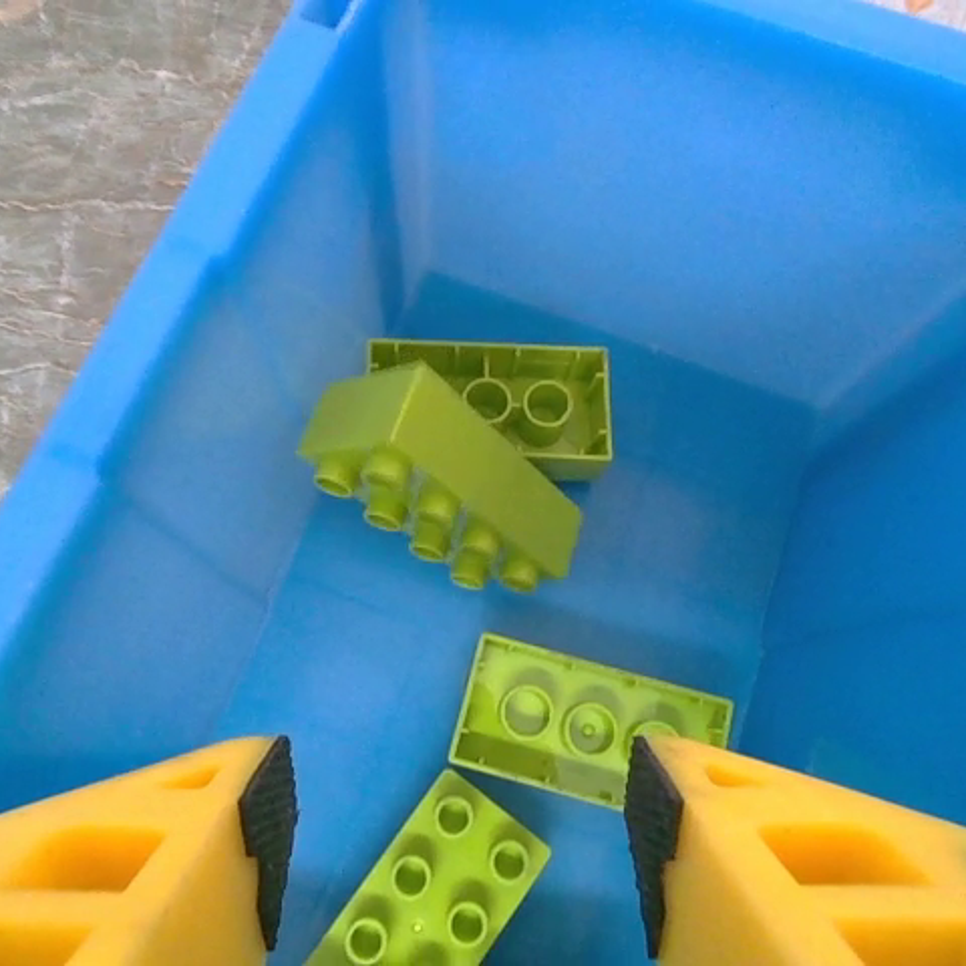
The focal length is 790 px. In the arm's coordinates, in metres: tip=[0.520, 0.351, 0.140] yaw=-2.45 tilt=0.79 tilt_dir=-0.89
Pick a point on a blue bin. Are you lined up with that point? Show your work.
Blue bin: pixel (816, 212)
Going straight down, the gripper lands at: (456, 763)
Gap right in the image ≈ 0.075 m
Gap up in the image ≈ 0.109 m
Image right, in the arm's axes = (cos(yaw), sin(yaw)) = (cos(-2.45), sin(-2.45)) = (-0.770, -0.638)
Image up, in the arm's axes = (-sin(yaw), cos(yaw)) = (0.638, -0.770)
Move = gap right * image right + gap up * image up = 0.075 * (-0.770, -0.638) + 0.109 * (0.638, -0.770) = (0.012, -0.132) m
New position = tip + move = (0.520, 0.351) + (0.012, -0.132) = (0.532, 0.219) m
Distance to move = sqrt(0.012^2 + (-0.132)^2) = 0.133 m
Lined up (within 0.02 m)? 0.133 >= 0.02, so no
